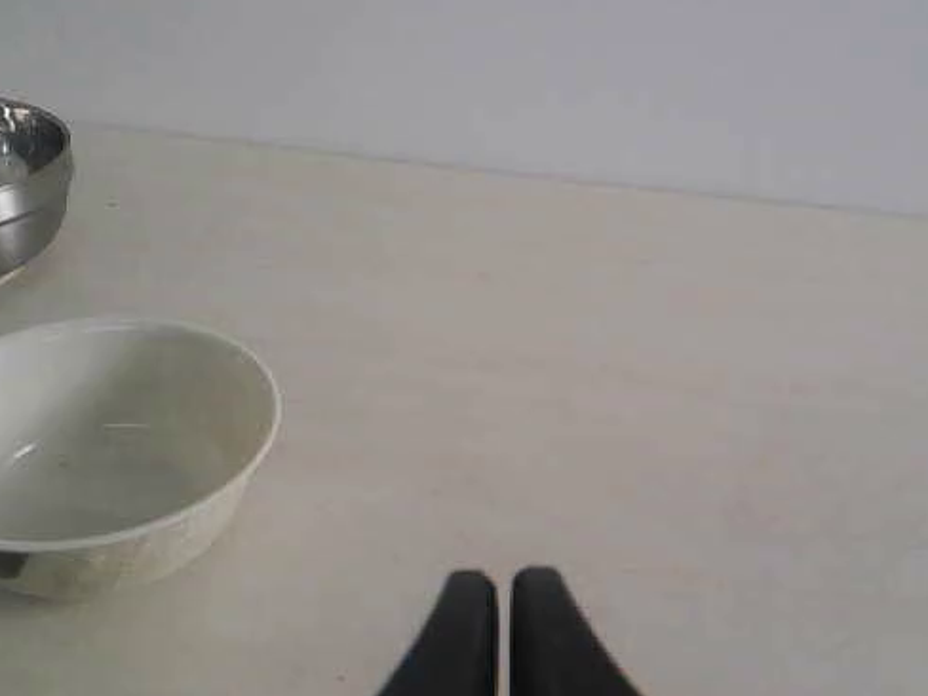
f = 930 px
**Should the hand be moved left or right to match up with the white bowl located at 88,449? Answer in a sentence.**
The side of the gripper that the white bowl located at 88,449 is on is the left.

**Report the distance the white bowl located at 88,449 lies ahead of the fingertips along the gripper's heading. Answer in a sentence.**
Projected onto the approach axis, the distance from the fingertips to the white bowl located at 88,449 comes to 0.252 m.

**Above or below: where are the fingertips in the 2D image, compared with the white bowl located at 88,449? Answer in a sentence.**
In the 2D image, the fingertips are below the white bowl located at 88,449.

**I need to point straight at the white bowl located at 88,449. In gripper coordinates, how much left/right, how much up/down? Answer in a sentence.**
Aligning the claw with the white bowl located at 88,449 in the gripper's own frame takes 0.170 m to the left and 0.088 m down.

